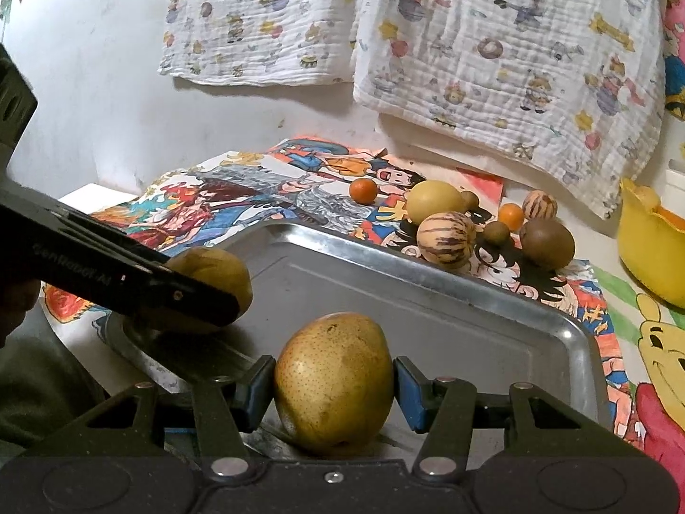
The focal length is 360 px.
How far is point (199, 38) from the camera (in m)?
0.585
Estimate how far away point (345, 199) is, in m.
0.412
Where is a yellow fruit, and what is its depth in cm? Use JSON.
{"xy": [431, 197], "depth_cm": 34.2}
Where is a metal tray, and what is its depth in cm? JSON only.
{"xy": [476, 332], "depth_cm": 23.7}
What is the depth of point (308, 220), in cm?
34.9
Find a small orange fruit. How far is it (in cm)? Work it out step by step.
Pixel: (363, 190)
Edge pixels: (349, 191), (378, 191)
Span in the image = 378 − 349 = 29 px
Physical span ≈ 3.4 cm
Depth = focal length × physical span / span in the image = 360 × 3.4 / 29 = 42.2 cm
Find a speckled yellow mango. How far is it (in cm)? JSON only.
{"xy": [334, 372], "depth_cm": 11.3}
